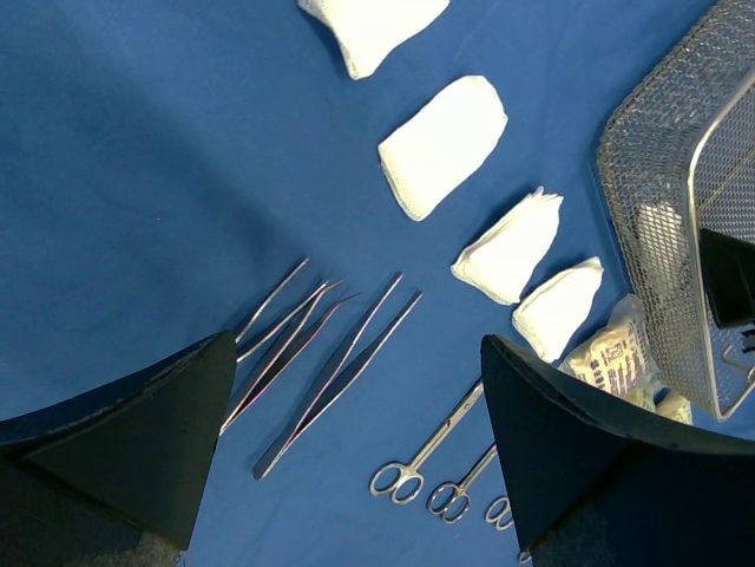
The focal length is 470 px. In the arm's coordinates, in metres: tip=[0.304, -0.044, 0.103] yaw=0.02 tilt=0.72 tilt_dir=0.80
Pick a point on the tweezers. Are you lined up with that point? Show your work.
Tweezers: at (326, 389)
Spot straight below the gripper: (270, 263)
Offset right in the image ≈ 0.025 m
Offset up in the image ≈ -0.079 m
Image right, in the arm's axes = (cos(yaw), sin(yaw)) = (cos(0.02), sin(0.02)) = (1.000, 0.020)
Image up, in the arm's axes = (-sin(yaw), cos(yaw)) = (-0.020, 1.000)
Move = offset right × image right + offset up × image up = 0.025 × (1.000, 0.020) + (-0.079) × (-0.020, 1.000) = (0.027, -0.079) m
Target = tip + move = (0.304, -0.044) + (0.027, -0.079) = (0.331, -0.123) m
Length of the move = √(0.027² + (-0.079)²) = 0.083 m
Lined up (within 0.02 m)? 0.083 ≥ 0.02, so no
